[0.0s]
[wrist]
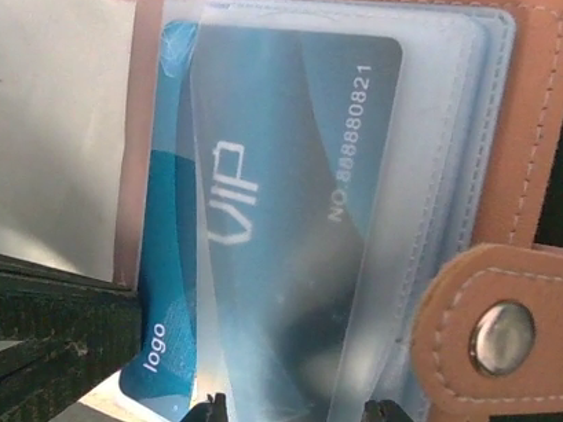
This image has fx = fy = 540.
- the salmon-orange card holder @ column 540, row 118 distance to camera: 10 centimeters
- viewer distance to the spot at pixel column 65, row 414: 15 centimeters
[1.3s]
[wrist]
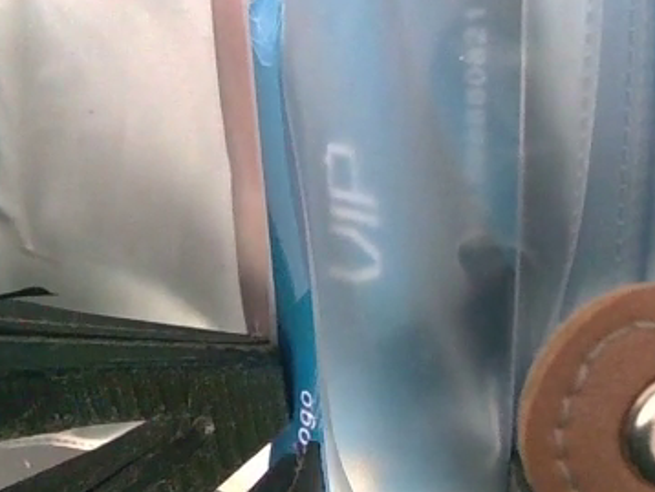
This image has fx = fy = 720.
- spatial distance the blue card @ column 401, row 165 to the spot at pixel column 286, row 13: 3 centimeters
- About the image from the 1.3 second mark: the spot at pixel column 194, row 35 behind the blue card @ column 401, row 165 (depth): 3 centimeters
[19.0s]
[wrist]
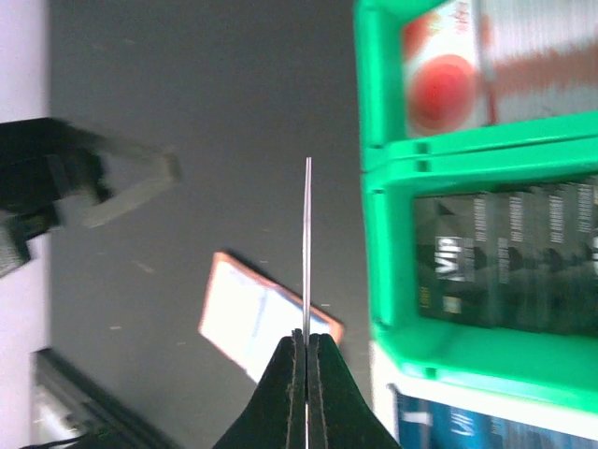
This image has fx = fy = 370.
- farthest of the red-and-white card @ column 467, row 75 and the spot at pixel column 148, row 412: The spot at pixel column 148, row 412
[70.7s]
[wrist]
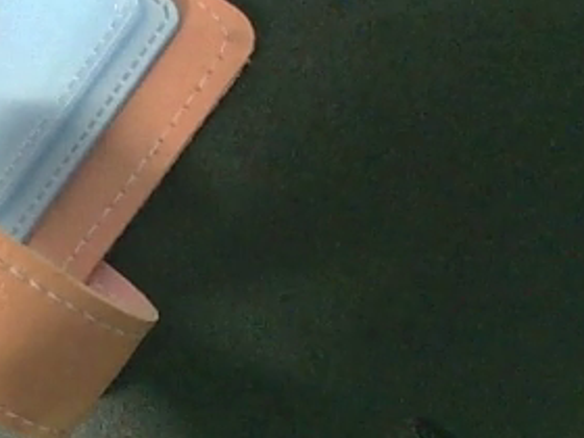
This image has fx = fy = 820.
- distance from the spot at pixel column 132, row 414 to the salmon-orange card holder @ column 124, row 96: 5 centimeters
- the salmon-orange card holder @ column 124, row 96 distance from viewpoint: 11 centimeters
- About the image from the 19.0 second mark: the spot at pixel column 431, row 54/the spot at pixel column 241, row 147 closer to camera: The spot at pixel column 431, row 54
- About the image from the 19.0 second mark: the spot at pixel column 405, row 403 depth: 25 centimeters
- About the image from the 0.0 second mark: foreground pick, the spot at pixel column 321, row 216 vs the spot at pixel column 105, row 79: The spot at pixel column 321, row 216
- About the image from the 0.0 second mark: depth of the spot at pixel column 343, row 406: 10 centimeters
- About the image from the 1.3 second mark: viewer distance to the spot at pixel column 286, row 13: 11 centimeters
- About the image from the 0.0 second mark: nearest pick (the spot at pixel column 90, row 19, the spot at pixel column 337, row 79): The spot at pixel column 337, row 79
